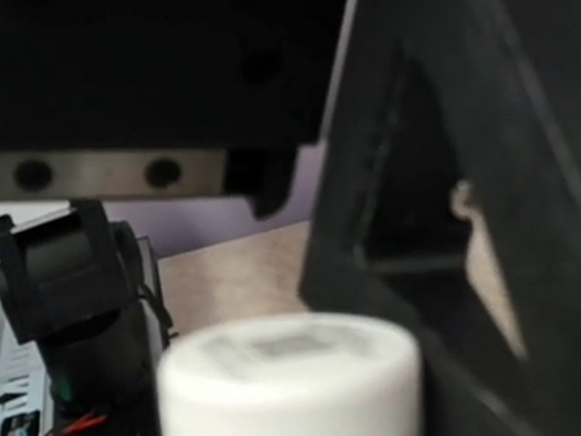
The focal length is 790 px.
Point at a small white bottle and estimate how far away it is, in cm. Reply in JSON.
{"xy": [292, 412], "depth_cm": 6.4}
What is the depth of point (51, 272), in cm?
43.2
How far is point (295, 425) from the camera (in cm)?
6.4
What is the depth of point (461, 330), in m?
0.083
